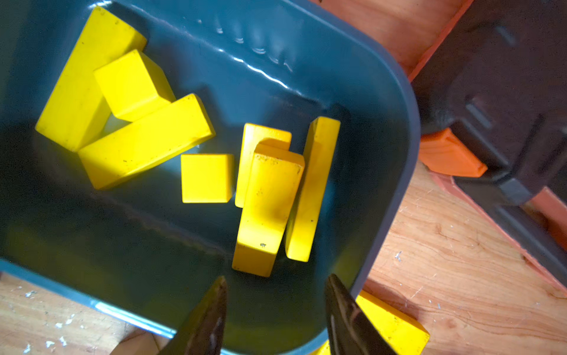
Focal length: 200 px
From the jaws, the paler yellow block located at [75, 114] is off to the left as seen in the photo.
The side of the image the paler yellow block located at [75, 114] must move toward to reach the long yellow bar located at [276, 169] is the right.
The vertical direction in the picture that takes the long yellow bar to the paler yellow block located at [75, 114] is up.
